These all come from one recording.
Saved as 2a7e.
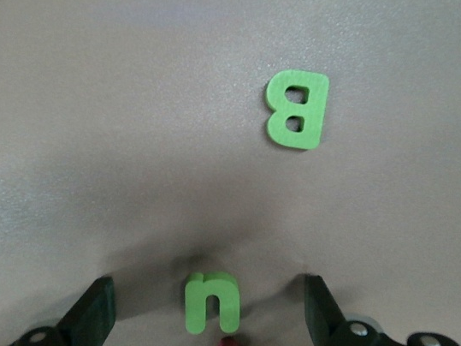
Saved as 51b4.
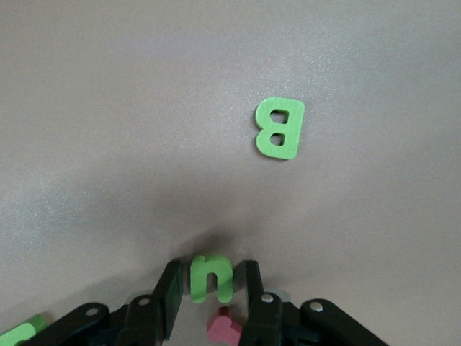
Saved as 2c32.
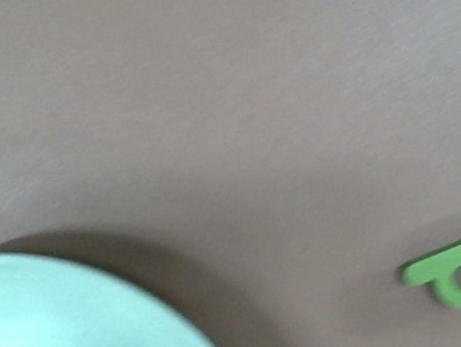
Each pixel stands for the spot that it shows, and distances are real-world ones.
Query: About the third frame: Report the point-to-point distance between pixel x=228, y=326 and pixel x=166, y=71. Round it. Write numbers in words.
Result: Four inches.
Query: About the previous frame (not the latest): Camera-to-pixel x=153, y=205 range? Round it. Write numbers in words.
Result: Six inches.
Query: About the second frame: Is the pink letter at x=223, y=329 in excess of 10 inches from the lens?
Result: No.
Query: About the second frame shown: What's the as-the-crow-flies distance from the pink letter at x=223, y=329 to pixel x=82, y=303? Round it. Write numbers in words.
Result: Three inches.
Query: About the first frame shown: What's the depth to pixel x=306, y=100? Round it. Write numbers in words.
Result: Five inches.
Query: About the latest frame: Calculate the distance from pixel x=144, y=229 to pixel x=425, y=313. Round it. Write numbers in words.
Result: Five inches.
